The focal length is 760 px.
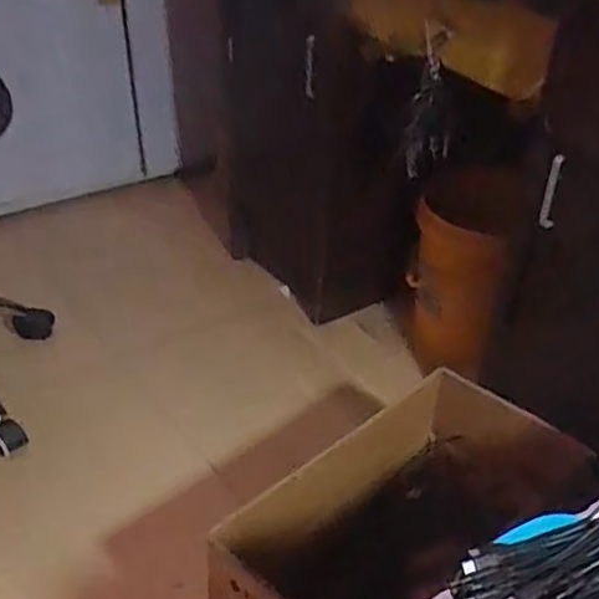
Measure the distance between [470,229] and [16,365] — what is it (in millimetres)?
817

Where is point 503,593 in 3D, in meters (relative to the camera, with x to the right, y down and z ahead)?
(0.118, 0.170, 0.410)

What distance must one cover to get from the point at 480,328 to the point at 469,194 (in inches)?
10.74

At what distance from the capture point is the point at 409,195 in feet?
4.524

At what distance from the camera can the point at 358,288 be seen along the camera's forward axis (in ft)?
5.264

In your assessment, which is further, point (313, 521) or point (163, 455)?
point (163, 455)

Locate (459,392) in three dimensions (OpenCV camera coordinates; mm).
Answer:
(229, 133, 1061)

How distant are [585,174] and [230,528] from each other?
630mm

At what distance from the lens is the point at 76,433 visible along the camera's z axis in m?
1.344

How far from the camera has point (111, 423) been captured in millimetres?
1344

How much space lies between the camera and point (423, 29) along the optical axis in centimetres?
118.5

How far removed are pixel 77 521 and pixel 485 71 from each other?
0.984 meters

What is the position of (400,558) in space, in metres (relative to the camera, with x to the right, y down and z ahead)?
(0.134, 0.343, 0.957)

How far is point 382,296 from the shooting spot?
158.6 cm

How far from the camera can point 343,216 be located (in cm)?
156.7

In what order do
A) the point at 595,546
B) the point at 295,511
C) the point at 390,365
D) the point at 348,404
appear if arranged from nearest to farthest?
1. the point at 595,546
2. the point at 295,511
3. the point at 348,404
4. the point at 390,365

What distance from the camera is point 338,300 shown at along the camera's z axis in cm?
162.3

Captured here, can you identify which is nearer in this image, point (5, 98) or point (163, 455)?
point (5, 98)

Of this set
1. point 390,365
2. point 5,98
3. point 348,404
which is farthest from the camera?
point 390,365

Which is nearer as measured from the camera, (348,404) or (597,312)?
(597,312)

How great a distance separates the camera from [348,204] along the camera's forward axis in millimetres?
1548

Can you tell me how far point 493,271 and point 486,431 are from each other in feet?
1.199

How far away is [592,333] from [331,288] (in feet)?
2.422
